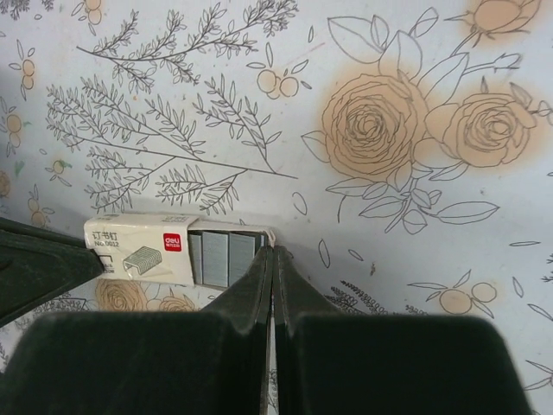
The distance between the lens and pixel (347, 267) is 14.7 cm.
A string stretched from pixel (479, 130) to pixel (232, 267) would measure 11.1 cm.
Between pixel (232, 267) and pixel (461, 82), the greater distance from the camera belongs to pixel (232, 267).
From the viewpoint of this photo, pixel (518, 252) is 12.3 cm away.
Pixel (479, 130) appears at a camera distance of 12.0 cm.
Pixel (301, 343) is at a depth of 3.3 cm.
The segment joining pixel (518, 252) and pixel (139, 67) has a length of 18.4 cm.
